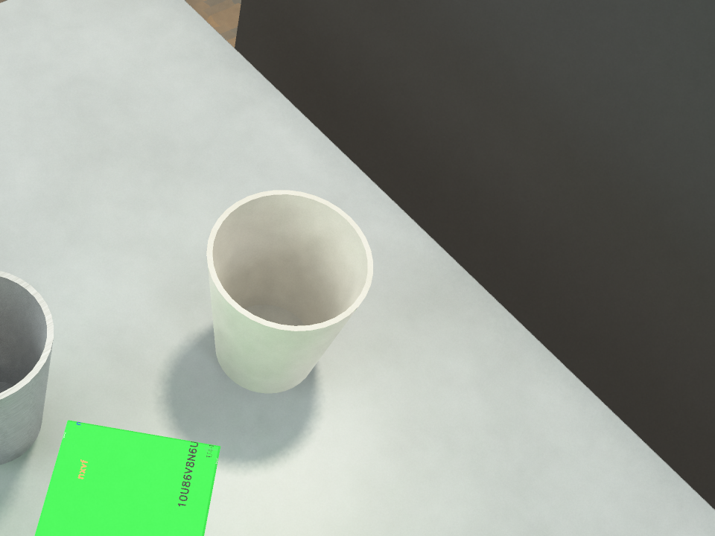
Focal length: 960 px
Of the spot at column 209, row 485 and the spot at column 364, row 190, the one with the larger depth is the spot at column 364, row 190.
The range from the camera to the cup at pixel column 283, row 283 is 58.7 cm.
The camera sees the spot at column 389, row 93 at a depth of 84.4 cm.
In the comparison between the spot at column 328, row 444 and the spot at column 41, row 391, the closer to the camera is the spot at column 41, row 391.
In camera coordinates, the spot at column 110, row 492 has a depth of 35.5 cm.
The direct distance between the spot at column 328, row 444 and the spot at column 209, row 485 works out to 20.7 cm.
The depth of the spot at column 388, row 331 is 61.6 cm.
